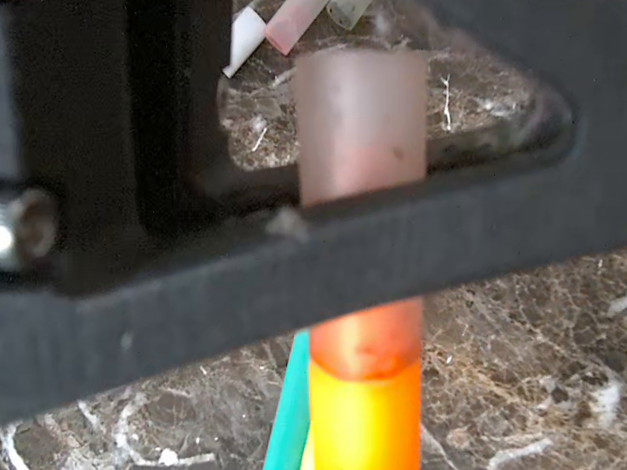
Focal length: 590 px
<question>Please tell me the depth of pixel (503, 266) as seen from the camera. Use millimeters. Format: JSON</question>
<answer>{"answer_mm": 57}</answer>
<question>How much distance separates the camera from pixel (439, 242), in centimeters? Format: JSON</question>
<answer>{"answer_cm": 5.7}</answer>
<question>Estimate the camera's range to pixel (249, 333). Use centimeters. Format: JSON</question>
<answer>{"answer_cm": 5.8}</answer>
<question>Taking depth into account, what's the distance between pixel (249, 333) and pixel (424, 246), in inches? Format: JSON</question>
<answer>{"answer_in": 0.8}</answer>
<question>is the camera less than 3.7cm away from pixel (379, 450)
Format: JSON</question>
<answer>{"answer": false}</answer>
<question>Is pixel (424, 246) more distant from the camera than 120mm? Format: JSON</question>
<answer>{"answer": false}</answer>
